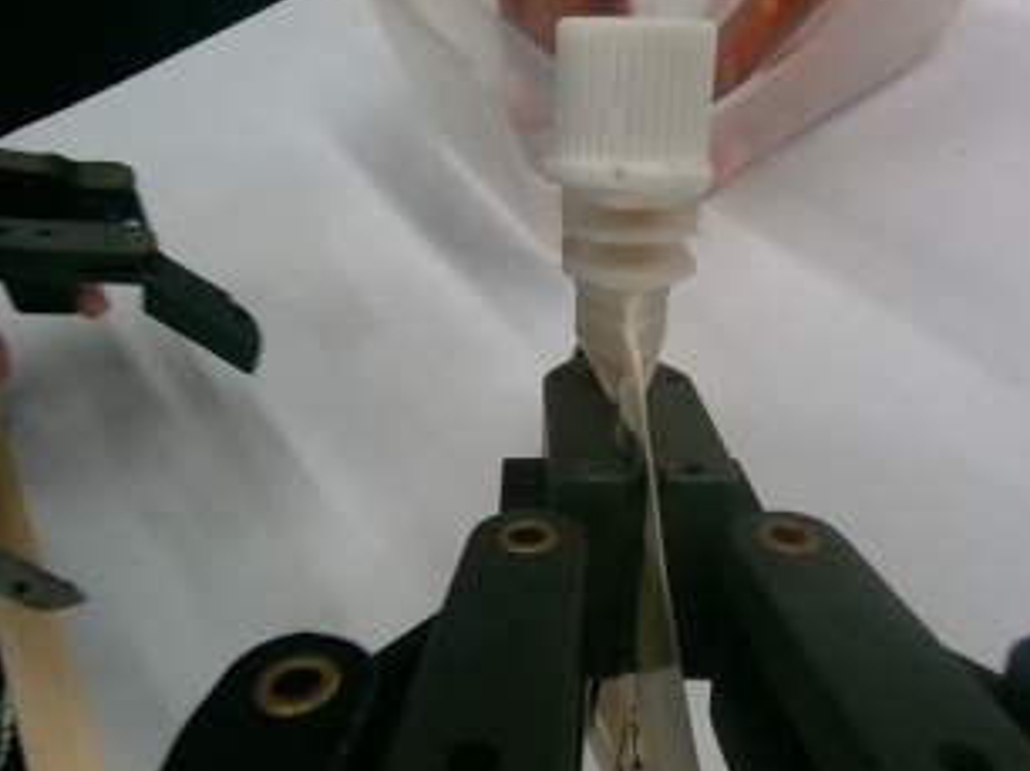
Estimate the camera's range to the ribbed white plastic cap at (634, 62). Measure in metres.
Maybe 0.086 m.
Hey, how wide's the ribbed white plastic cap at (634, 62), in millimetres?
That'd be about 19 mm.
